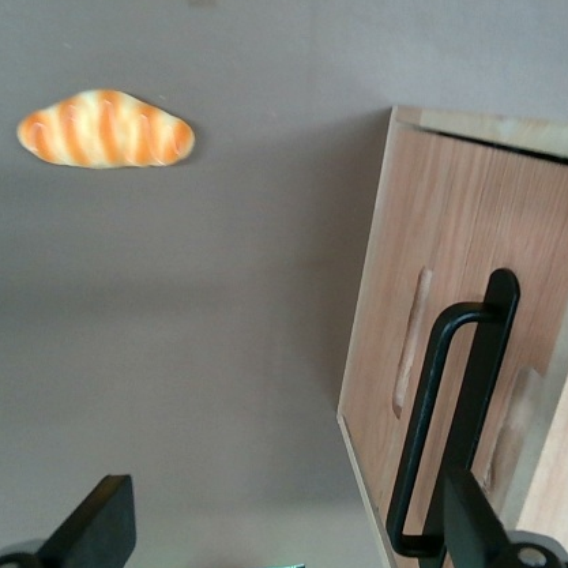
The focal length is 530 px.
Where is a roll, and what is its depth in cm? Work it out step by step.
Position in the image: (105, 130)
Endpoints: (17, 128), (191, 128)
Apparent span = 191 - 17 = 174 px
Physical span: about 13.6 cm
Distance = focal length * physical span / apparent span = 530 * 13.6 / 174 = 41.4 cm
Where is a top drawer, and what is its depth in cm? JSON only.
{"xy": [444, 224], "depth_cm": 35.9}
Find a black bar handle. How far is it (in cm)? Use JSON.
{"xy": [425, 403], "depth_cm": 29.2}
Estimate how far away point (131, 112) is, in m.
0.427
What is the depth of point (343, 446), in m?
0.612
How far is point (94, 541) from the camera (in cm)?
12.2
